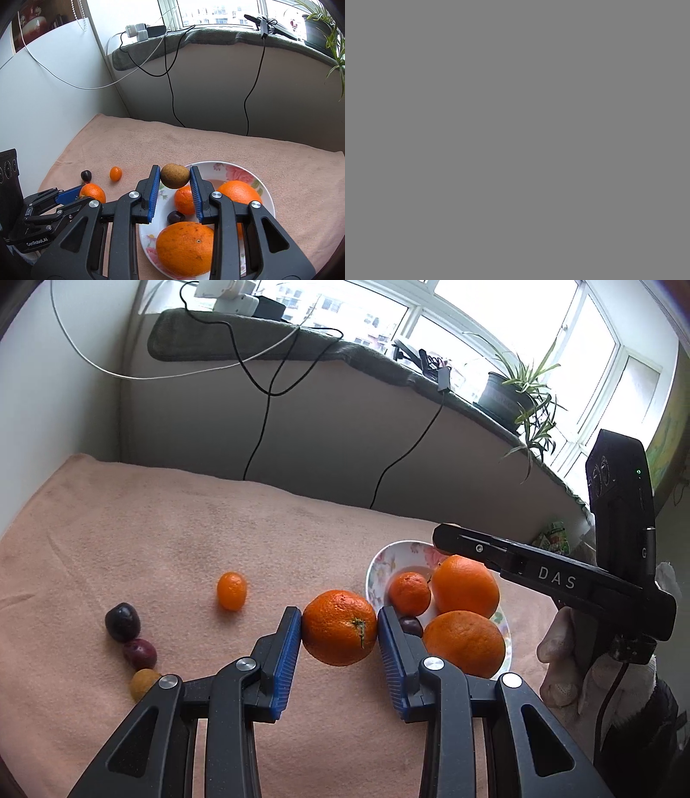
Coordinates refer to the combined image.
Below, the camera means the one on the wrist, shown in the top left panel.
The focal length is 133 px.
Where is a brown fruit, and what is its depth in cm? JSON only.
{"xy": [175, 176], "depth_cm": 11.1}
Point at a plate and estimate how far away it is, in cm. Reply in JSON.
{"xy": [267, 194], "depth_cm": 13.1}
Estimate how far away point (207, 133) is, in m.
0.27
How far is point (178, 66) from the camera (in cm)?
32.8
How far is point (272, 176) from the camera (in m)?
0.17
